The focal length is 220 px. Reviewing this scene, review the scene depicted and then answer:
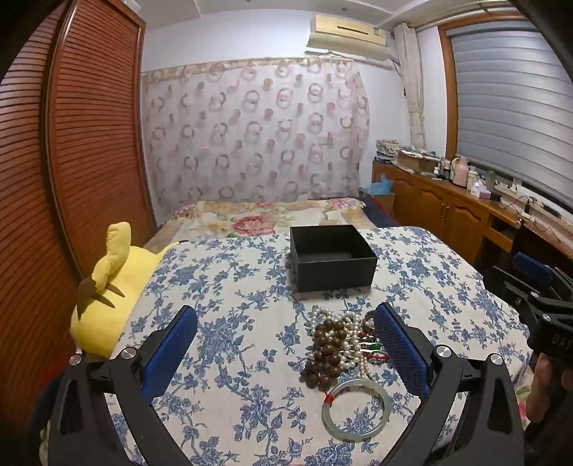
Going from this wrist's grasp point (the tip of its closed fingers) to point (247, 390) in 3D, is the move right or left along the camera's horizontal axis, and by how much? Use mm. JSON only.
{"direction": "left", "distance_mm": 42}

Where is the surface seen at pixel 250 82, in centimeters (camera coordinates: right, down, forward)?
(-34.6, -154.1, 168.1)

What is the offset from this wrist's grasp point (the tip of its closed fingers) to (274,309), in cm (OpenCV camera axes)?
(-1.7, 6.1, 18.2)

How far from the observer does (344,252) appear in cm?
44.1

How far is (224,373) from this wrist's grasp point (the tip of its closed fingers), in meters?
0.159

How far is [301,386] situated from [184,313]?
0.175m

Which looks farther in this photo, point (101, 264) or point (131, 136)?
point (131, 136)

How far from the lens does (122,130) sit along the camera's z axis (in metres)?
0.793

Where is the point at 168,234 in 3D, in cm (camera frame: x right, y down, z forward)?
(-63.8, -4.9, 107.0)

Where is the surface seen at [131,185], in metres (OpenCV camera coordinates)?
(-0.842, -0.320, 0.951)

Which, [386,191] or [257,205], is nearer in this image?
[257,205]

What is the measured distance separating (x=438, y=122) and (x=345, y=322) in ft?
7.455

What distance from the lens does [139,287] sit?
1.702 feet

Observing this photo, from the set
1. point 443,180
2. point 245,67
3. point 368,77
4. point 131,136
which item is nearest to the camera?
point 131,136

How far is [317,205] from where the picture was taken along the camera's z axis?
153.1cm

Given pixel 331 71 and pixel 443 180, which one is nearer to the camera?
pixel 443 180

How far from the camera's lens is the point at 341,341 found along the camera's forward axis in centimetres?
24.2

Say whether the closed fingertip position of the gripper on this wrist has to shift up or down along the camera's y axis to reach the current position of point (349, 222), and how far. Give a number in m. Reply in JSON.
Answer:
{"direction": "up", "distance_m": 0.161}

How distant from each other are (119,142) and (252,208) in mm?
972

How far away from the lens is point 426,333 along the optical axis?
0.813 feet

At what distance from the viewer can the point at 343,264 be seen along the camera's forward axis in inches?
12.67

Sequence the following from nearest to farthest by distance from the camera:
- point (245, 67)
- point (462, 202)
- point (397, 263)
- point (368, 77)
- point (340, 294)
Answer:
point (340, 294) < point (397, 263) < point (462, 202) < point (245, 67) < point (368, 77)

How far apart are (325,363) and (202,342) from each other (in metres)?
0.158

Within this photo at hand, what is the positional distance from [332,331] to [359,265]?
0.116 meters

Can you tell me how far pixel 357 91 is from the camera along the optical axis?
181.4 centimetres

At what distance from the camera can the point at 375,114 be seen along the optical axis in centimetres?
196.9

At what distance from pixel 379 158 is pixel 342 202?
107.3 centimetres
